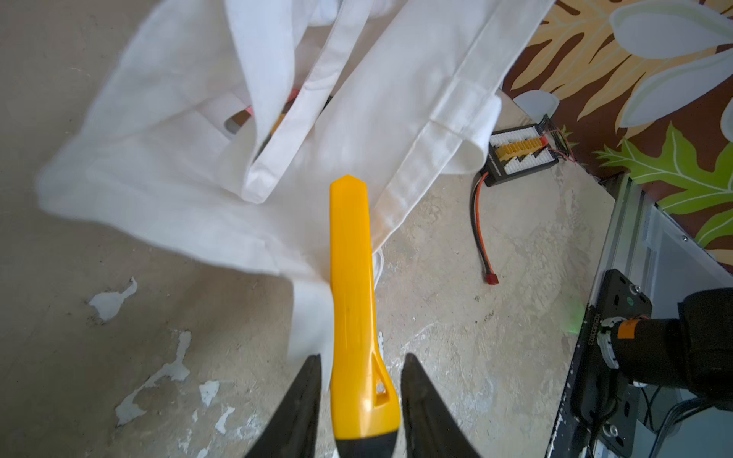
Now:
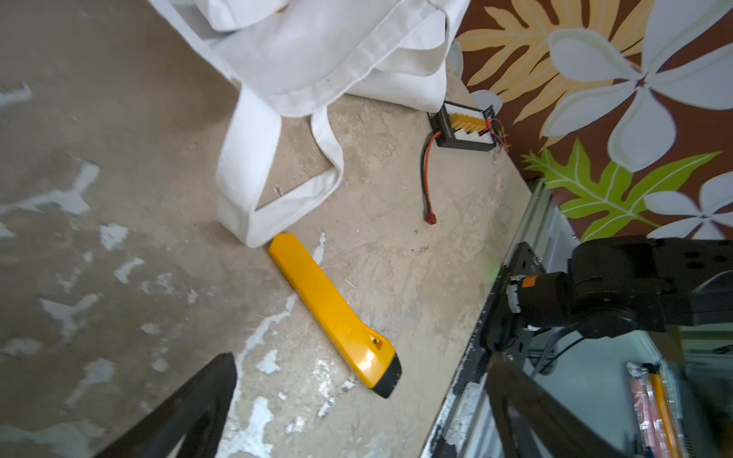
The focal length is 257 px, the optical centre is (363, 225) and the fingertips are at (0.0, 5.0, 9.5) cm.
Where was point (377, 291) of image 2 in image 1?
[444, 381]
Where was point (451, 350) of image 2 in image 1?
[537, 428]
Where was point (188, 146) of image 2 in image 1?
[251, 286]
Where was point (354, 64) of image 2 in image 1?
[387, 208]
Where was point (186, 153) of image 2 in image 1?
[250, 293]
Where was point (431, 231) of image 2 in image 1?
[494, 292]
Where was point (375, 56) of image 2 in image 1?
[407, 201]
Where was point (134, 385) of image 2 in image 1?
out of view
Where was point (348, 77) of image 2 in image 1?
[384, 226]
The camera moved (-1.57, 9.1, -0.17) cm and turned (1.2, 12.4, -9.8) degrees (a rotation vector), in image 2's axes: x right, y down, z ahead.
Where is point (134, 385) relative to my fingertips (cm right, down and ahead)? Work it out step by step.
In image 1: out of view, so can't triangulate
Depth ≈ 14.9 cm
Right of the camera ≈ -13.3 cm
Down from the camera ≈ 8.7 cm
From the fingertips = (right, down, depth) - fingertips = (-13.3, 8.7, 14.9) - (0.0, 5.0, 9.5) = (-13.3, 3.7, 5.4) cm
Would closing now pinch that exact spot? no
